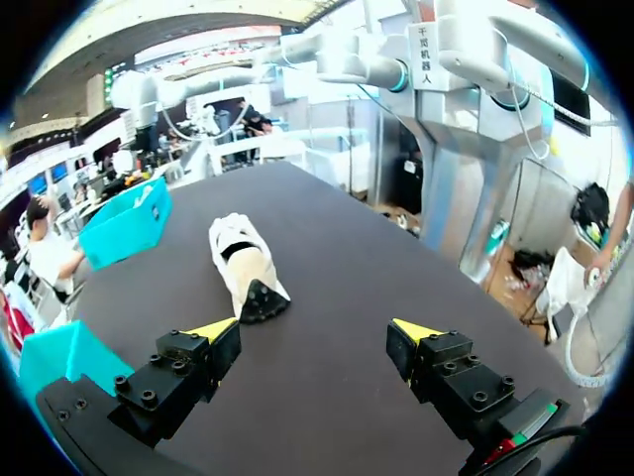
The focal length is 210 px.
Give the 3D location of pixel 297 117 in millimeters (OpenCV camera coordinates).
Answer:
(-472, -3403, 4952)

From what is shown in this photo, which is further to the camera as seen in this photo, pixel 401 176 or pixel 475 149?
pixel 401 176

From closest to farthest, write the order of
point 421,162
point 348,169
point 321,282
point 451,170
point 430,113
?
point 321,282
point 430,113
point 451,170
point 421,162
point 348,169

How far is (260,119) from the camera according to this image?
343.5cm

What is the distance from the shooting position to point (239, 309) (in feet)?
0.979

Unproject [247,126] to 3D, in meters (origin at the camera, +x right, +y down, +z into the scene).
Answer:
(-1.297, -2.226, 3.414)

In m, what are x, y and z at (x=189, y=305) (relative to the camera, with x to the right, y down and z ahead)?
(-0.236, 0.118, 0.331)

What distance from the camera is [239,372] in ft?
0.772

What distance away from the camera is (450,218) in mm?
638

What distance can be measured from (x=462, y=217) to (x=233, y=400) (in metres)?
0.808

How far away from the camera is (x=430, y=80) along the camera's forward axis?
1.186 ft

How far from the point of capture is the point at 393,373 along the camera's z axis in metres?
0.226

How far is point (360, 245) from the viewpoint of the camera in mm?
466

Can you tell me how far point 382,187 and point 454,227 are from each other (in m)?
1.567

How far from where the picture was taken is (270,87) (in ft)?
16.556

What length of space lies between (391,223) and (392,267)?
6.94 inches

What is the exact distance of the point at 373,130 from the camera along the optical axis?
179.9cm

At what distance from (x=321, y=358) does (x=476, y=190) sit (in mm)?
687

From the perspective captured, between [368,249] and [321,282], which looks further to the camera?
[368,249]

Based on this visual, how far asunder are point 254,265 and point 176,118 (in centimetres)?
607.3

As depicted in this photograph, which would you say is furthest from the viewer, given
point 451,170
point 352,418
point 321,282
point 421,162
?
point 421,162

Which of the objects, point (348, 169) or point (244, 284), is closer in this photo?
point (244, 284)

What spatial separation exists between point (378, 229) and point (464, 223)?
39.3 centimetres
